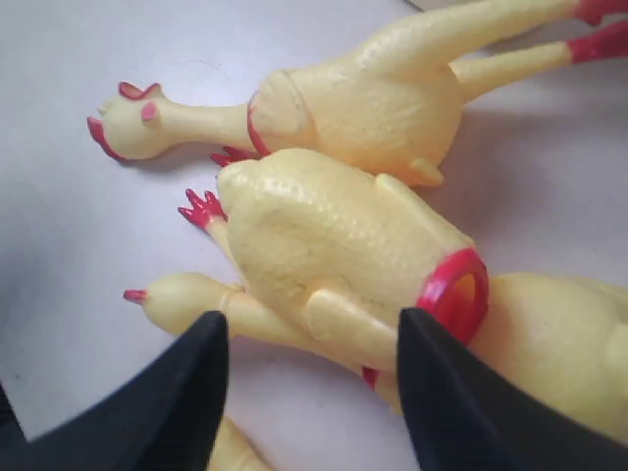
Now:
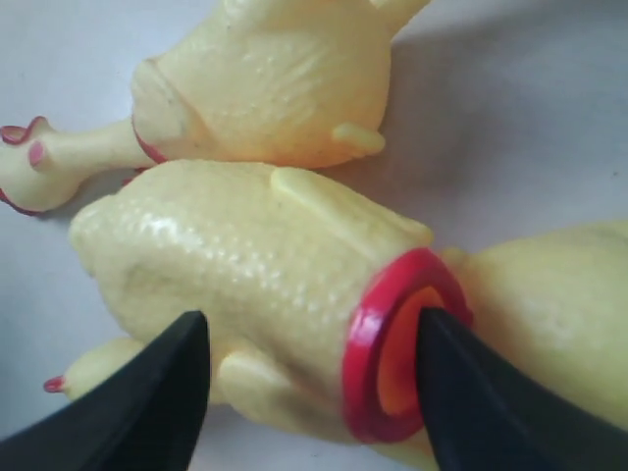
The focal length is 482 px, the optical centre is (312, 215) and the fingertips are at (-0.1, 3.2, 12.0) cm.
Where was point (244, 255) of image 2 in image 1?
[361, 222]
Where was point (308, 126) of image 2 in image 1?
[397, 152]
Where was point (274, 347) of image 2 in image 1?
[365, 286]
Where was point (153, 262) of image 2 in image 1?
[291, 211]
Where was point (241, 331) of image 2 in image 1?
[341, 272]
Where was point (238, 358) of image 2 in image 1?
[329, 291]
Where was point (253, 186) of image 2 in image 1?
[364, 180]
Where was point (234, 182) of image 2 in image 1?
[351, 173]
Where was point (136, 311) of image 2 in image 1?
[259, 243]
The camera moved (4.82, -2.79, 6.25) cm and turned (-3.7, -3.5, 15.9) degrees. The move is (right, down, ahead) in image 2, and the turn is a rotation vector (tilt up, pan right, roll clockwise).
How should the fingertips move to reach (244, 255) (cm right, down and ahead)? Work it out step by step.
In image 1: (361, 222)
Lens distortion: small
Without the rotation = (361, 222) rotated by (3.7, 3.5, -15.9) degrees = (386, 173)
Disparity in x = 386 - 244 = 142 px
Pixels from centre = 386 - 312 = 74 px
Depth = (focal length · move right - pixels from centre · move ahead) / disparity = (482 · 4.82 - 74 · 6.25) / 142 = (2323.24 - 462.5) / 142 = 1860.74 / 142 = 13.1 cm
Right of the camera = (x - centre x) · depth / focal length = (244 - 312) · 13.1 / 482 = -1.8 cm
Down from the camera = (y - centre y) · depth / focal length = (255 - 215) · 13.1 / 482 = 1.1 cm
From the fingertips = (right, down, depth) - fingertips = (-1.8, 1.1, 13.1) - (-0.1, 3.2, 12.0) = (-1.7, -2.1, 1.1) cm
Is that point where the fingertips would close? no
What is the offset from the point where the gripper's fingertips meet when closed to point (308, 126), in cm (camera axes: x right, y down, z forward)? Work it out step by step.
In image 1: (397, 152)
Lens distortion: small
Without the rotation = (397, 152) rotated by (3.7, 3.5, -15.9) degrees = (403, 94)
Disparity in x = 403 - 308 = 95 px
Pixels from centre = 403 - 312 = 91 px
Depth = (focal length · move right - pixels from centre · move ahead) / disparity = (482 · 4.82 - 91 · 6.25) / 95 = (2323.24 - 568.75) / 95 = 1754.49 / 95 = 18.5 cm
Right of the camera = (x - centre x) · depth / focal length = (308 - 312) · 18.5 / 482 = -0.2 cm
Down from the camera = (y - centre y) · depth / focal length = (126 - 215) · 18.5 / 482 = -3.4 cm
From the fingertips = (right, down, depth) - fingertips = (-0.2, -3.4, 18.5) - (-0.1, 3.2, 12.0) = (-0.1, -6.6, 6.5) cm
Is that point where the fingertips would close? no
